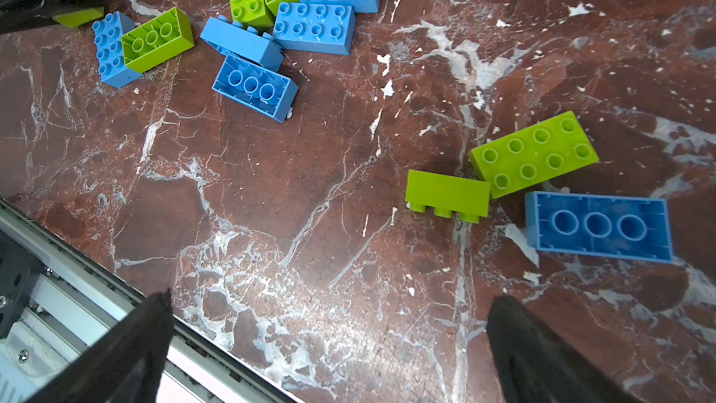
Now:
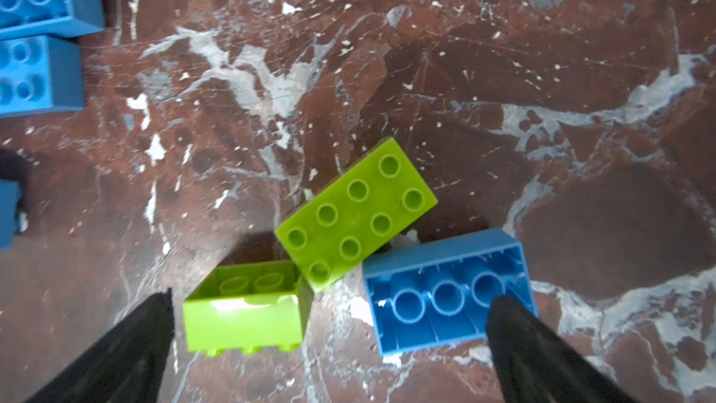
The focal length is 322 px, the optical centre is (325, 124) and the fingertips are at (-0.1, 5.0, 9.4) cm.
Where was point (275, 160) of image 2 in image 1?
[470, 114]
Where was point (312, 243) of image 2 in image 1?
[500, 161]
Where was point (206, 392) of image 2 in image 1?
[381, 256]
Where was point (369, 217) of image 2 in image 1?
[546, 155]
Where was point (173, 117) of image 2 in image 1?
[405, 72]
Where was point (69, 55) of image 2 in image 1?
[352, 22]
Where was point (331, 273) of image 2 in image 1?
[510, 185]
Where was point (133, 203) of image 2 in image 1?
[364, 118]
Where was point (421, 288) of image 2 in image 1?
[577, 212]
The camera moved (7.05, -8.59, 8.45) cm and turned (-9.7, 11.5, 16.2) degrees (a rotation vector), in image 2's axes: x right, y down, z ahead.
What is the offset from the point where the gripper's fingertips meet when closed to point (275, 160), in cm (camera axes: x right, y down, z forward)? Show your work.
Match in image 1: (470, 114)
Lens distortion: small
Without the rotation = (470, 114) rotated by (9.7, -11.5, -16.2) degrees = (386, 31)
Parallax in y = 31 - 160 = -129 px
Pixels from centre = 31 - 124 = -93 px
Depth = (focal length * move down - pixels from centre * move ahead) / parallax = (322 * (-8.59) - (-93) * 8.45) / (-129) = (-2765.98 - (-785.85)) / (-129) = -1980.13 / (-129) = 15.3 cm
Right of the camera = (x - centre x) * depth / focal length = (275 - 325) * 15.3 / 322 = -2.4 cm
Down from the camera = (y - centre y) * depth / focal length = (160 - 124) * 15.3 / 322 = 1.7 cm
Offset = (right, down, depth) - fingertips = (-2.4, 1.7, 15.3) - (-0.1, 5.0, 9.4) = (-2.3, -3.3, 5.9) cm
Between the fingers? no
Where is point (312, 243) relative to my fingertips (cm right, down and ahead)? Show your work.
Match in image 1: (500, 161)
Lens distortion: small
Without the rotation = (500, 161) rotated by (9.7, -11.5, -16.2) degrees = (421, 68)
Parallax in y = 68 - 243 = -175 px
Pixels from centre = 68 - 124 = -56 px
Depth = (focal length * move down - pixels from centre * move ahead) / parallax = (322 * (-8.59) - (-56) * 8.45) / (-175) = (-2765.98 - (-473.2)) / (-175) = -2292.78 / (-175) = 13.1 cm
Right of the camera ≈ -0.5 cm
Down from the camera ≈ 4.5 cm
Offset = (right, down, depth) - fingertips = (-0.5, 4.5, 13.1) - (-0.1, 5.0, 9.4) = (-0.4, -0.5, 3.7) cm
Between the fingers? no
